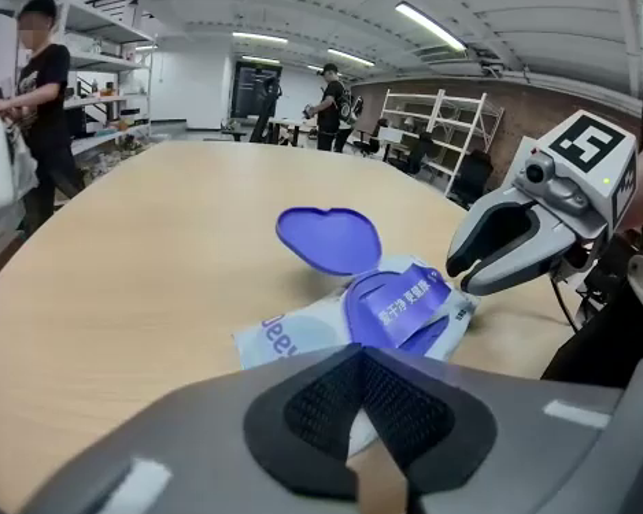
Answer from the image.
Query: the depth at the point at <435, 148>?
Result: 3.77 meters
Query: Need depth of the point at <536, 258> from the camera.
Result: 0.10 meters
Query: Find the depth of the point at <414, 329>.
Result: 0.14 meters
Query: What's the distance to the point at <248, 217> from the camera position?
Result: 0.33 meters
Query: From where this photo was taken, how far away is the point at <414, 126>?
Result: 3.93 meters
Query: Estimate the camera's range to the point at <480, 96>.
Result: 2.56 meters
